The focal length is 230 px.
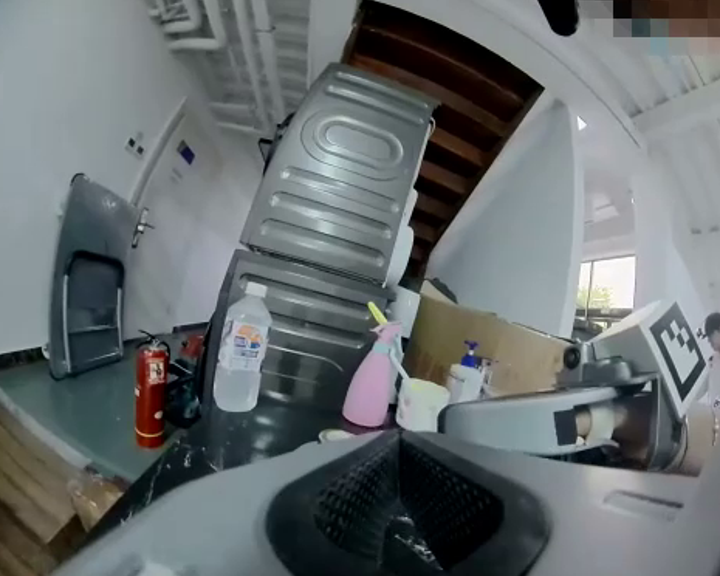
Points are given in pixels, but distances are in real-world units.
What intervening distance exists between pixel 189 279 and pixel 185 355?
186.5cm

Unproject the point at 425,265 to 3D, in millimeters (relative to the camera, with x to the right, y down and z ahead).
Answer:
(741, -271, 2624)

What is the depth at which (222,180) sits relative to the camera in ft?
8.734

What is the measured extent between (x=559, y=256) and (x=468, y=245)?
0.989m

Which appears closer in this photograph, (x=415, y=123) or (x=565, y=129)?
(x=415, y=123)

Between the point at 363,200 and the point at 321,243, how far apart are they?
20.2 centimetres

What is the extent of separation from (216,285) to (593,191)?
4.621 metres

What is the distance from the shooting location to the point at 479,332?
56.2 centimetres

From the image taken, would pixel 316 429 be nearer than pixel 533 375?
Yes

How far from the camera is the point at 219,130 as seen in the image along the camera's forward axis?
2258 millimetres

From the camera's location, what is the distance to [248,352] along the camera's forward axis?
0.335 m

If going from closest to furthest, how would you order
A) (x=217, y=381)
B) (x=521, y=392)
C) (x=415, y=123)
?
(x=217, y=381) < (x=521, y=392) < (x=415, y=123)

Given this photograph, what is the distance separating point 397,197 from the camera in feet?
2.591

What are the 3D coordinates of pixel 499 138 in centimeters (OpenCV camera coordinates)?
(98.5, -116.1, 143.0)

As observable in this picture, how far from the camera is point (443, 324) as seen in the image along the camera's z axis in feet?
2.414

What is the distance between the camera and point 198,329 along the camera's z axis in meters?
2.816

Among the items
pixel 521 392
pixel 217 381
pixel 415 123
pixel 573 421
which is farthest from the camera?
pixel 415 123

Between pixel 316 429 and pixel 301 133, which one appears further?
pixel 301 133

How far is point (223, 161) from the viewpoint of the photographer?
2559 millimetres

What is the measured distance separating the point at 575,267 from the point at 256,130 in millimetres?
3014

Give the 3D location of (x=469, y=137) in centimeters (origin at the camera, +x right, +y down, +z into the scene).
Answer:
(79.3, -119.3, 153.9)

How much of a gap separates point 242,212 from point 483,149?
10.442 ft

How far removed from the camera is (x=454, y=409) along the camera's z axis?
0.107m
